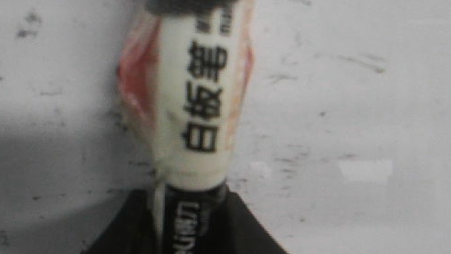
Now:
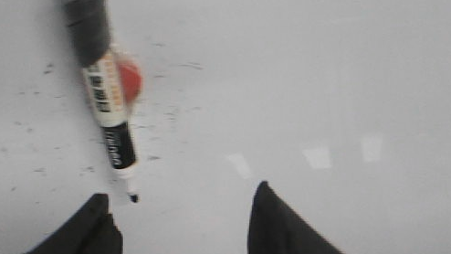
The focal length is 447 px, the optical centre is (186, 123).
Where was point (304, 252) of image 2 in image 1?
on the gripper
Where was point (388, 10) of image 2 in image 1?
out of view
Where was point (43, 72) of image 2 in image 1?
[20, 31]
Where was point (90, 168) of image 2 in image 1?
hidden
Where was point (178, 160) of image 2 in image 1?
hidden
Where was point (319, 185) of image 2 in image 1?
out of view
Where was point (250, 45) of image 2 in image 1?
out of view
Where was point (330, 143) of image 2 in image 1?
out of view
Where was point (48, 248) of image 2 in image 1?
on the gripper
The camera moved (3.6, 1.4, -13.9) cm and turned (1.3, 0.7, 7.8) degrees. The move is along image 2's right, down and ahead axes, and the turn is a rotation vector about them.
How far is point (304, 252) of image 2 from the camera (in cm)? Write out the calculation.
In image 1: it moves with the camera, so can't triangulate
Depth ≈ 8.9 cm
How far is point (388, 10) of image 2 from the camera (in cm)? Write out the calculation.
In image 1: out of view, so can't triangulate
Depth ≈ 23.6 cm
